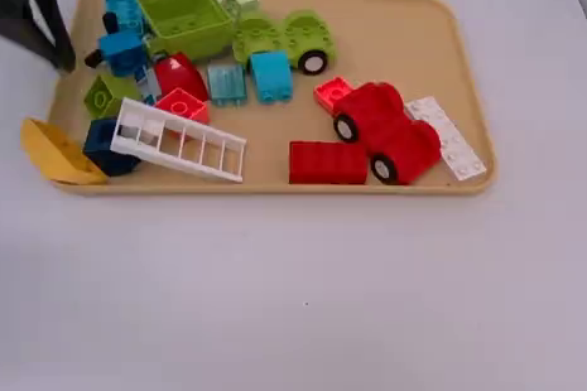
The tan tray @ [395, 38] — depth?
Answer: 52.2 centimetres
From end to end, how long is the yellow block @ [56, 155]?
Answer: 6.3 centimetres
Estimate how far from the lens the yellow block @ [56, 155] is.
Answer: 35.0 centimetres
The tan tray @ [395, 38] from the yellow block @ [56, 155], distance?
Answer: 34.3 centimetres
